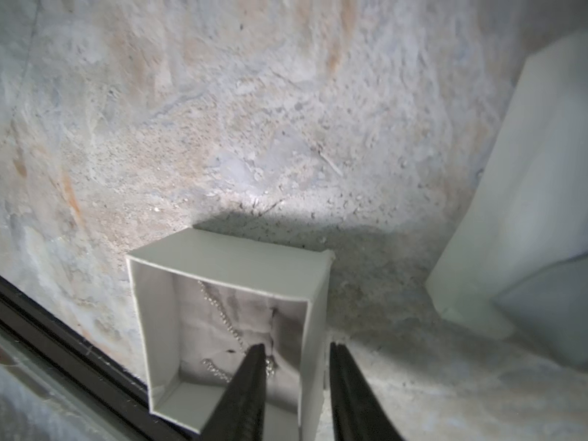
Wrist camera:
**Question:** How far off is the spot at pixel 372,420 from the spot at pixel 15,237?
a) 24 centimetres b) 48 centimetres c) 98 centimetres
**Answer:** a

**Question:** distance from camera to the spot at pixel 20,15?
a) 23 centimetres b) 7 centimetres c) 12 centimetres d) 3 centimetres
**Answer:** c

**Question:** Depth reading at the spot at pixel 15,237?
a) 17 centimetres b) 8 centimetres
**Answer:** a

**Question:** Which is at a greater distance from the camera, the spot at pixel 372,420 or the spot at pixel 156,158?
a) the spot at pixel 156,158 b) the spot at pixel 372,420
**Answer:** a

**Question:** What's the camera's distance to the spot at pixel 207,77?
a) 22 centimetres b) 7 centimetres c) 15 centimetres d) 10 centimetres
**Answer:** d

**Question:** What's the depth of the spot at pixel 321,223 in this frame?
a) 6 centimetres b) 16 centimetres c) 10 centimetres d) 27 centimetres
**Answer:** c

